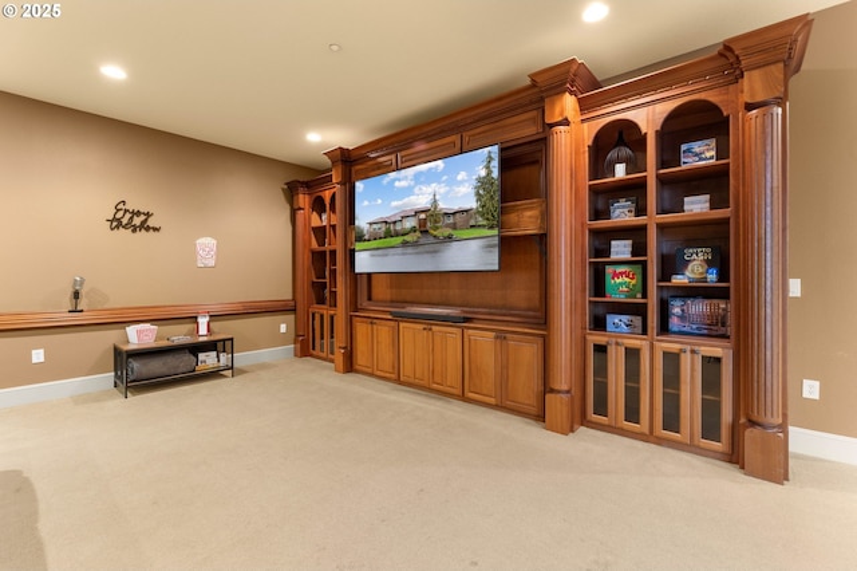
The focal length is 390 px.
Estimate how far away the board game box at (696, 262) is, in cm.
266.8
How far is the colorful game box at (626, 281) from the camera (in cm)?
294.5
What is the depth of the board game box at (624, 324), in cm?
293.6
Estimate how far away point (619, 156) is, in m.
3.033
